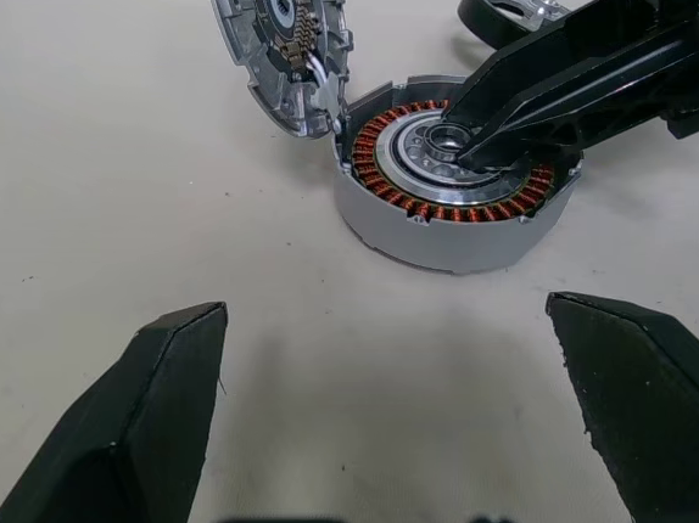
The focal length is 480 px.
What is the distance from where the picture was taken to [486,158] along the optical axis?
158 mm

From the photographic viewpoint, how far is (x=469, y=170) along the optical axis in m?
0.161

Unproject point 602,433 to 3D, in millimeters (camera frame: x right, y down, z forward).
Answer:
(44, 30, 86)

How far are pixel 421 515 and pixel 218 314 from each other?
73 millimetres

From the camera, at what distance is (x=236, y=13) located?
118mm

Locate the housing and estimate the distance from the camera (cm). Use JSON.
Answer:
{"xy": [456, 195], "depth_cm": 15.5}

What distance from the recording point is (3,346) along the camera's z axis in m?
0.142

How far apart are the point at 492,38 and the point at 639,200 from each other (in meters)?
0.106

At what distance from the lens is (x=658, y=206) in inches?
7.48

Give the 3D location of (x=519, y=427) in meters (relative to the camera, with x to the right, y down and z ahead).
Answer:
(0.046, 0.045, 0.132)

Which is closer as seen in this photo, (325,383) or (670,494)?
(670,494)

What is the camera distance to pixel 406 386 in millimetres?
139

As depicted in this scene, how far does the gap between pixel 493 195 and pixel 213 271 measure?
95mm

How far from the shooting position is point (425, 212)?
0.152 meters

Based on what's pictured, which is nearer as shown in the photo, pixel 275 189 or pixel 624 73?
pixel 624 73

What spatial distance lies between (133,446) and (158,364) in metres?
0.013

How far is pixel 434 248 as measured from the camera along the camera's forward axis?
0.154 metres

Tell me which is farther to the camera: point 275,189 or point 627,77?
point 275,189
